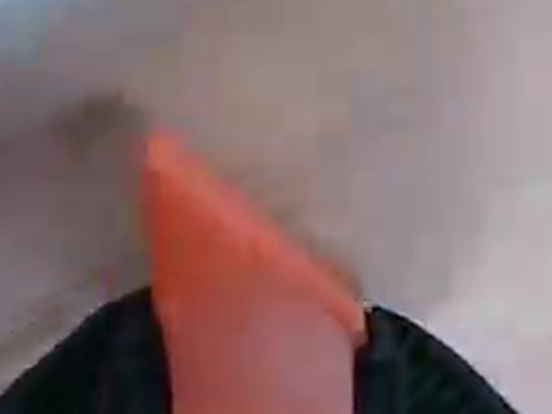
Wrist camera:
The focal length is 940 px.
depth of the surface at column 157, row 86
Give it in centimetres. The depth is 11.8 cm.
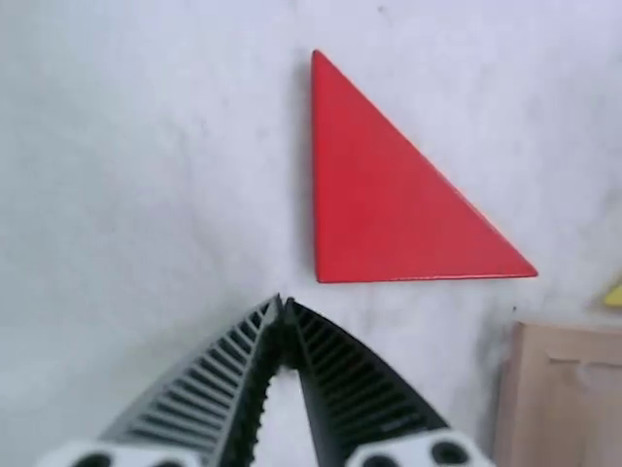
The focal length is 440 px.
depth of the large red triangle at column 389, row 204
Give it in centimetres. The depth is 12.6 cm.
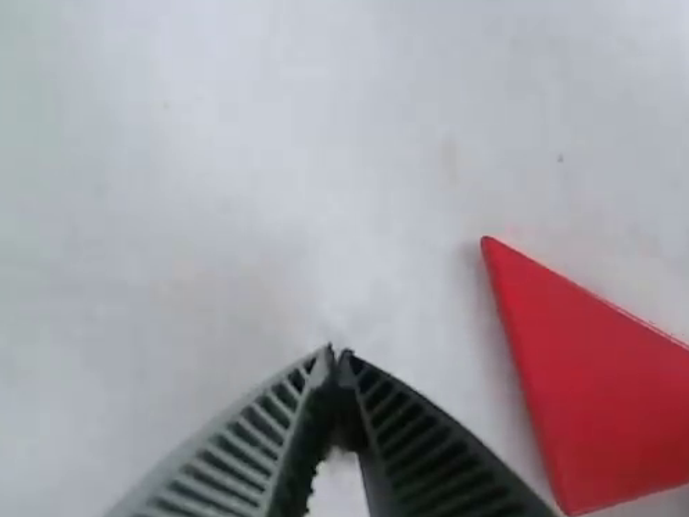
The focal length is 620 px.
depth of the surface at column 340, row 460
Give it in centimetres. The depth is 14.6 cm.
